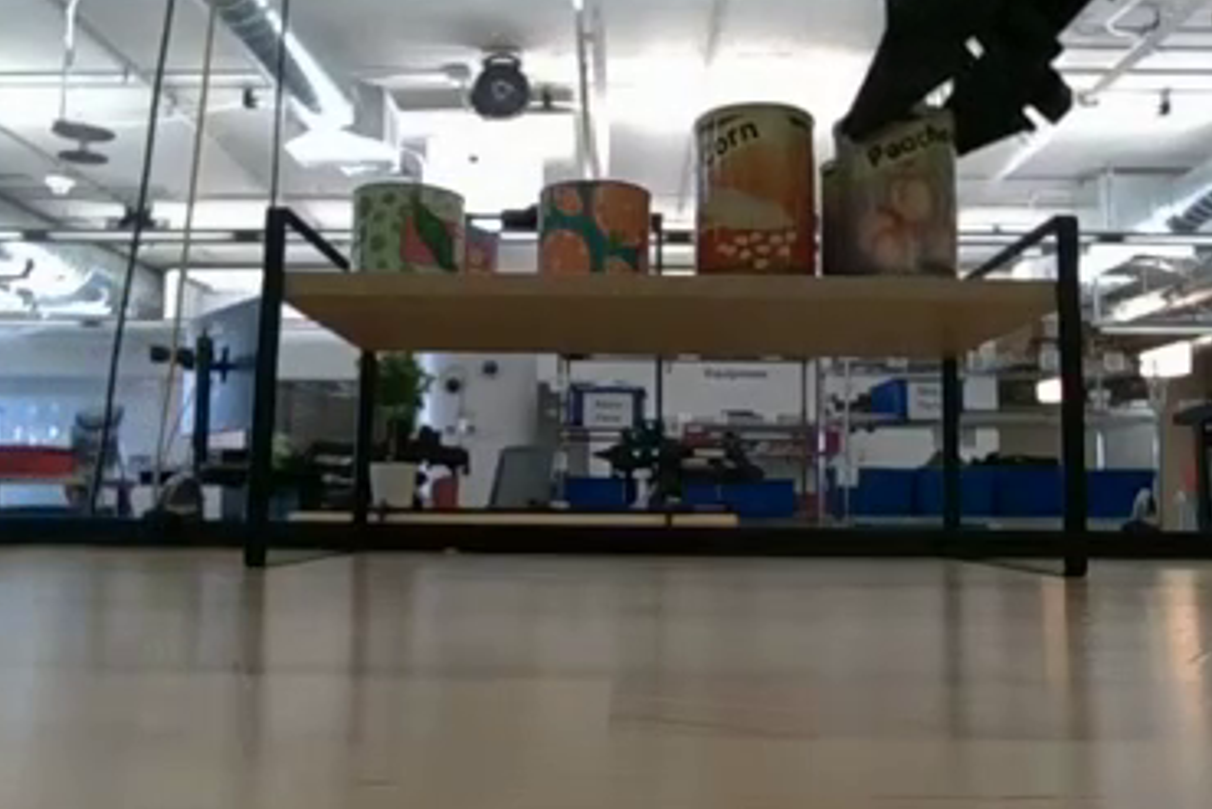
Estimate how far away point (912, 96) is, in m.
0.54
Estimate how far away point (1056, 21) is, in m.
0.55
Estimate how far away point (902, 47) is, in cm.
54.4
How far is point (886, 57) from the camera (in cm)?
54.8
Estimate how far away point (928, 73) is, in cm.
52.8
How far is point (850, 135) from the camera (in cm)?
56.6
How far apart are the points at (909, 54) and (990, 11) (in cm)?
4.9
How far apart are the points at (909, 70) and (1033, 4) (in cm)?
7.2
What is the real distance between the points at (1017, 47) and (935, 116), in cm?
6.1
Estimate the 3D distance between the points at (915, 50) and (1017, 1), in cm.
5.7
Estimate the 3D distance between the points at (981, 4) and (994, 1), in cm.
0.9
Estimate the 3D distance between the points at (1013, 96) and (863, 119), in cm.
11.4
